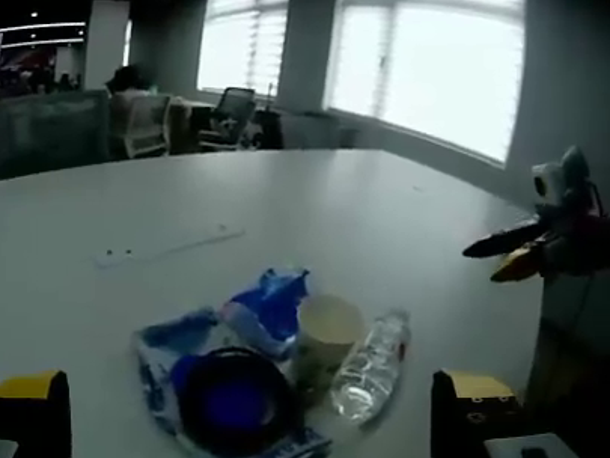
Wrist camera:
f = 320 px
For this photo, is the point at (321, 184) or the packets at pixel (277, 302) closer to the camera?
the packets at pixel (277, 302)
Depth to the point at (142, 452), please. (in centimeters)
That's 21.2 centimeters.
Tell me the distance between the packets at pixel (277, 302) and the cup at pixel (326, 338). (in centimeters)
The distance is about 11.4 centimeters.
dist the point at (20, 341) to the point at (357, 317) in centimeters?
The distance is about 41.6 centimeters.
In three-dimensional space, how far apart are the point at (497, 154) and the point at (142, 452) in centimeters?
Around 228.7 centimeters.
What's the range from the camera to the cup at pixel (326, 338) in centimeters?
29.8 centimeters.
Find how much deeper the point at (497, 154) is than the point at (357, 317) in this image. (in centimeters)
I'd say 150.2 centimeters.
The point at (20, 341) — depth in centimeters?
Roughly 26.2 centimeters from the viewpoint.
